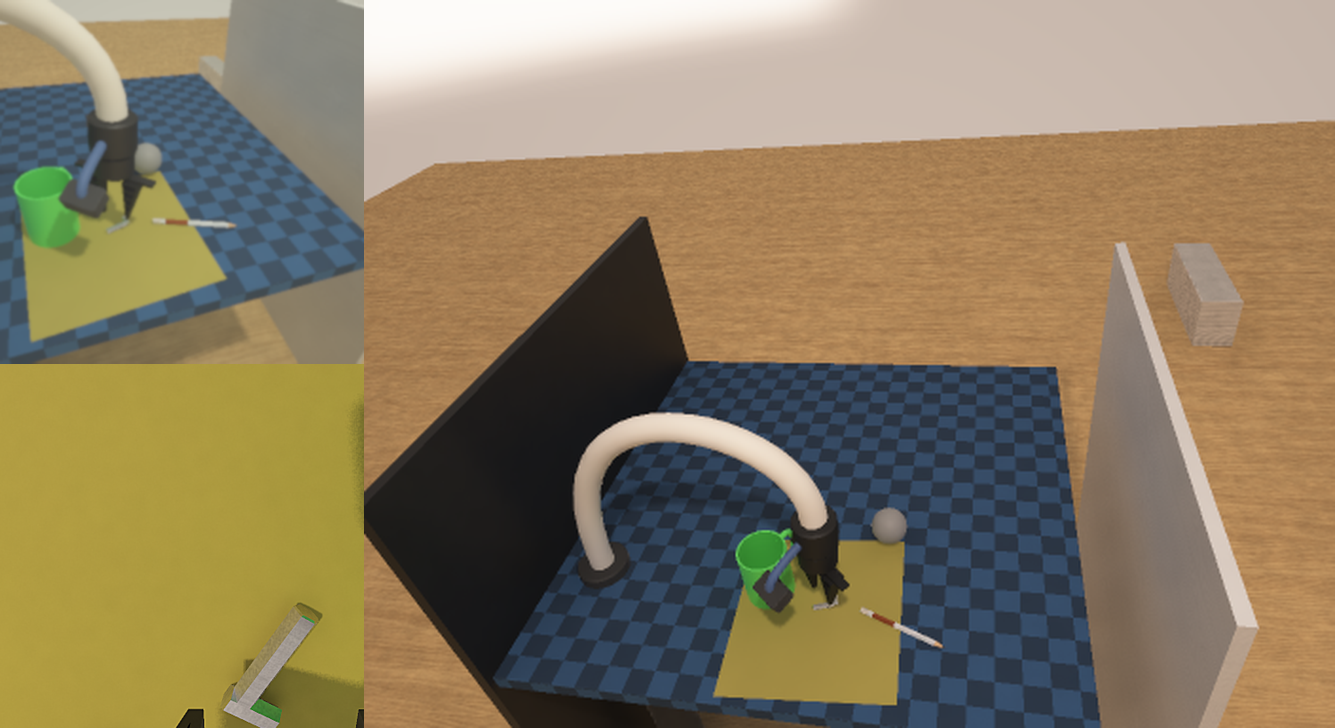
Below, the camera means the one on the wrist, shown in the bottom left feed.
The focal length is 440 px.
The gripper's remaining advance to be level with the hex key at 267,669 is 0.023 metres.
